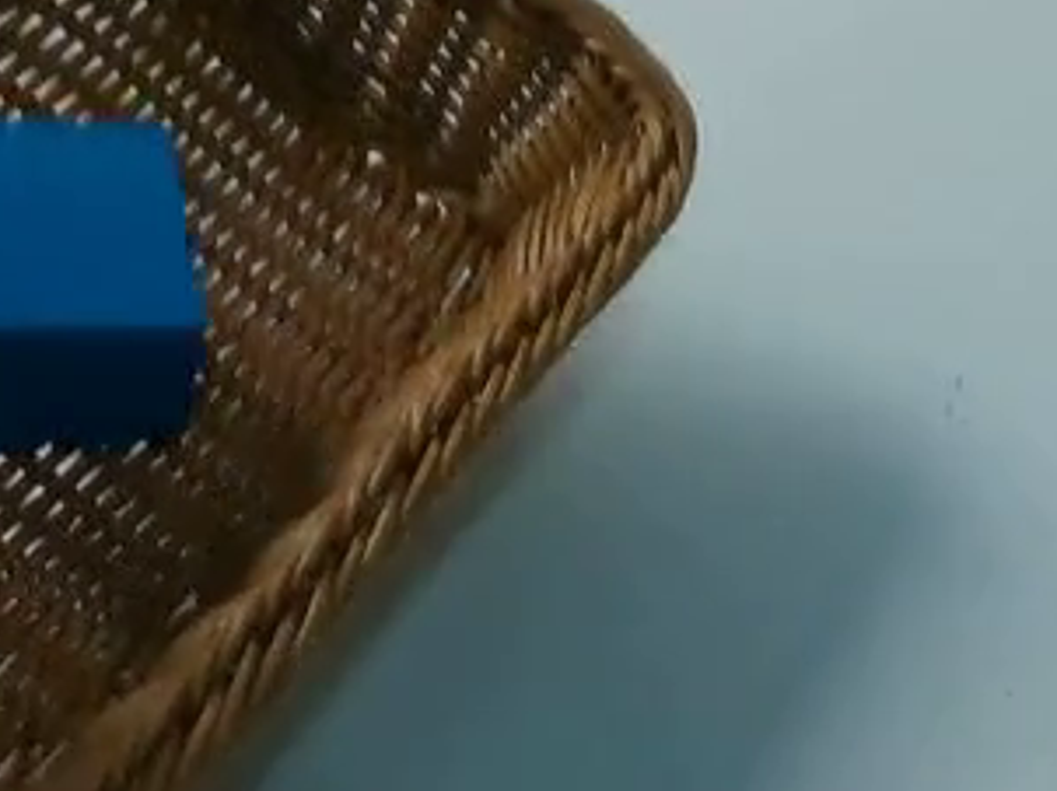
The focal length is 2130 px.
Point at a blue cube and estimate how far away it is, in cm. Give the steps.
Position in the image: (68, 274)
Endpoints: (65, 120), (76, 445)
Apparent span = sqrt((76 - 65)^2 + (445 - 120)^2) = 325 px
Real span ≈ 7.3 cm
Depth = focal length * real span / apparent span = 2130 * 7.3 / 325 = 47.8 cm
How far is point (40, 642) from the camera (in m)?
0.481
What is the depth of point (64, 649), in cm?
48.2
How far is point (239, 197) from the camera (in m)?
0.548
